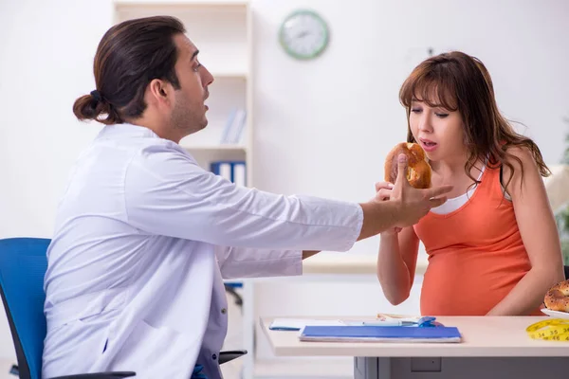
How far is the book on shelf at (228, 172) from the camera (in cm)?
774.6
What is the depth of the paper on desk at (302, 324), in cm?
454.8
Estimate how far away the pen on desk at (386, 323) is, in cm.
439.0
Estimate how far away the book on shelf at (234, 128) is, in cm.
779.5
